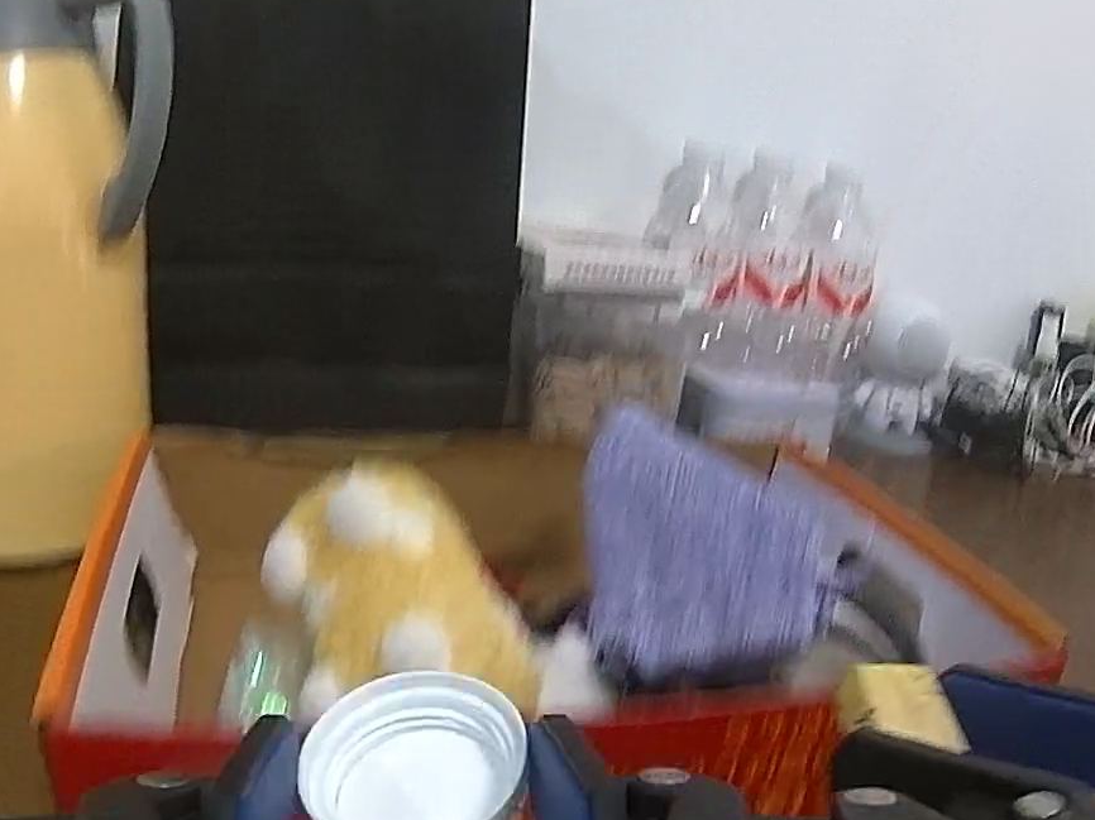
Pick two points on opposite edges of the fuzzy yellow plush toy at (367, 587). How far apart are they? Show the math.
Actual size ≈ 7.0 cm
Endpoints: (263, 587), (501, 588)
Size in pixels = sqrt((501 - 263)^2 + (588 - 587)^2) = 238 px
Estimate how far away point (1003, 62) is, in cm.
67.0
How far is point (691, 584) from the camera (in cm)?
30.7
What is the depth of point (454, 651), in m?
0.236
